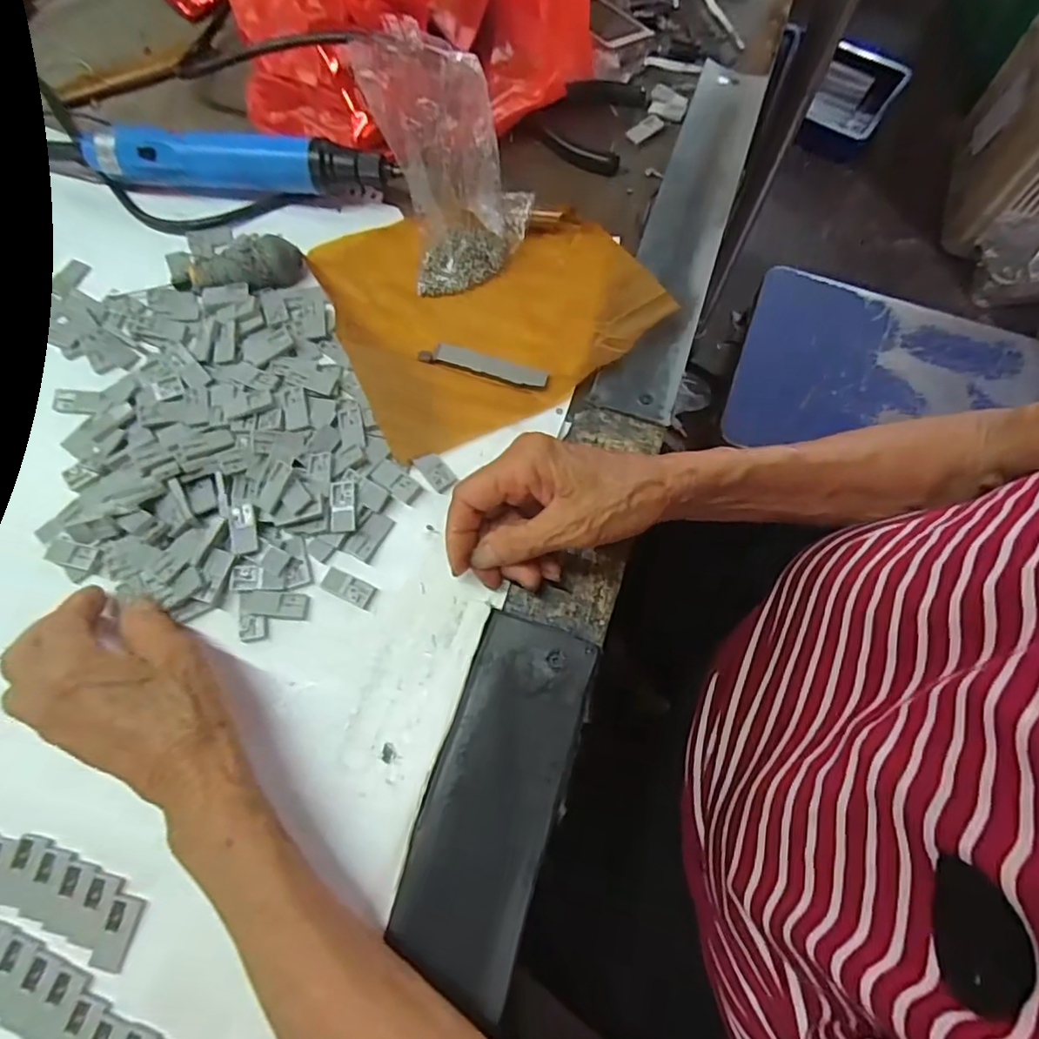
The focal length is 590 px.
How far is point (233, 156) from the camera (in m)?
0.398
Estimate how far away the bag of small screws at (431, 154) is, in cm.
36.7
